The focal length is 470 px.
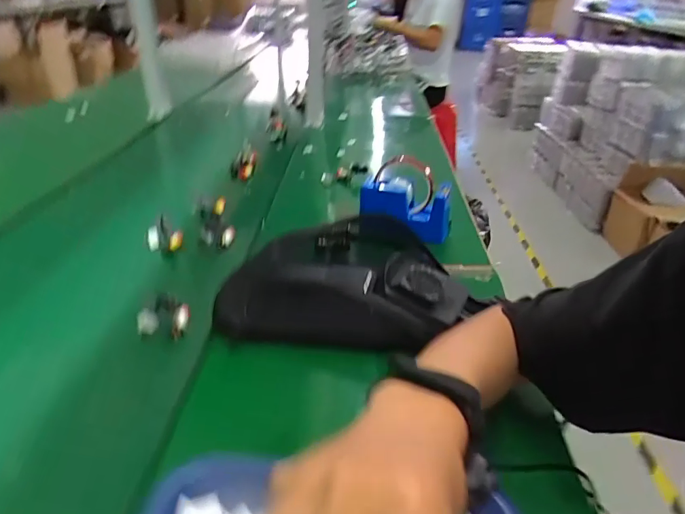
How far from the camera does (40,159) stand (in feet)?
5.382

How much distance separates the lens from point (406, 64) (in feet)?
6.974

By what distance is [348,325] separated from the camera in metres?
0.504

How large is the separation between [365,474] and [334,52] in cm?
199.8

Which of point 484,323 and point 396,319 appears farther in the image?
point 396,319

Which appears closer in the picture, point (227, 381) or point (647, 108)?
point (227, 381)

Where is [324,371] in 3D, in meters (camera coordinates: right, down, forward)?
(-0.020, 0.124, 0.509)

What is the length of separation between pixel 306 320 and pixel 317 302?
0.074ft

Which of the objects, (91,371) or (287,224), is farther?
(287,224)

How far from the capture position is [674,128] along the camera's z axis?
208.2 centimetres

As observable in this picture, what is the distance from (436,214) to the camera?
0.690 m

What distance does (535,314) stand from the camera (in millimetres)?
369

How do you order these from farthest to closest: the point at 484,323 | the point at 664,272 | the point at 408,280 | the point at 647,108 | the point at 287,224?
the point at 647,108 > the point at 287,224 > the point at 408,280 > the point at 484,323 > the point at 664,272

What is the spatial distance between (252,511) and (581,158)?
274.6 cm

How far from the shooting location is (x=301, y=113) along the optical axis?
1530 mm

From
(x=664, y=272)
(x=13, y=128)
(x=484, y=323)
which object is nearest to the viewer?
(x=664, y=272)

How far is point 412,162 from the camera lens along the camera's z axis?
684 mm

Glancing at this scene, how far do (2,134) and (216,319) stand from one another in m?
1.538

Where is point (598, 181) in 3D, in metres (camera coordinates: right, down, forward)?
(1.325, -0.392, 2.430)

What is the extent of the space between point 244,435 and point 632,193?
2.225 meters

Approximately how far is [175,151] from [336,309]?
122.0cm

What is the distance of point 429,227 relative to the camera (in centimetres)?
70.2

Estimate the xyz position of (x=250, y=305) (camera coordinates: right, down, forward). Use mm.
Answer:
(-100, 53, 508)
